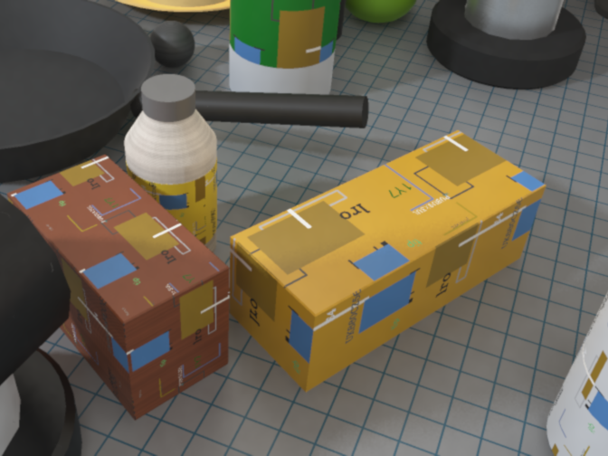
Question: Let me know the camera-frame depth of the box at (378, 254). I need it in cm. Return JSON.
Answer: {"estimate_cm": 41.5}

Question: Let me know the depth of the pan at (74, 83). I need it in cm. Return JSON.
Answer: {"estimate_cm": 63.2}

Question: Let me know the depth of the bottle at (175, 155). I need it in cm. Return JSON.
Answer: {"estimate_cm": 42.8}

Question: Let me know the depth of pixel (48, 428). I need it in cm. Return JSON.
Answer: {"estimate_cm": 35.0}

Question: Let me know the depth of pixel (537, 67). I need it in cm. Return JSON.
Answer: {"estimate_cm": 66.6}

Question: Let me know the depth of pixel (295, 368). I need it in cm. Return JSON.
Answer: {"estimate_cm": 41.7}

